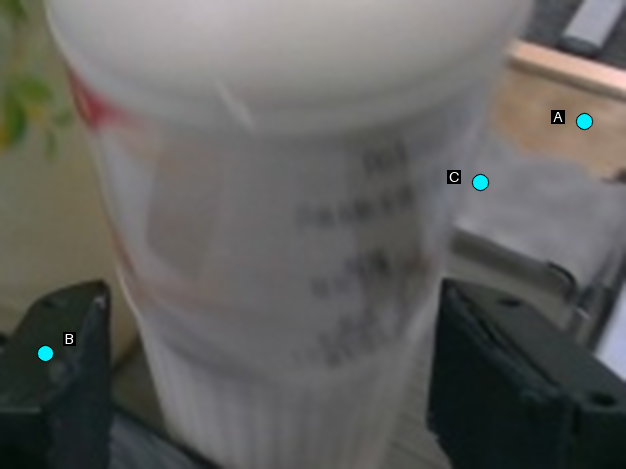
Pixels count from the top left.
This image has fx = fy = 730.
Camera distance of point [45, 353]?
about 3.1 in
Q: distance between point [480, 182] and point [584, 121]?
about 1.6 in
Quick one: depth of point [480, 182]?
about 10.4 in
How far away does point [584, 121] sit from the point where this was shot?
about 9.1 in
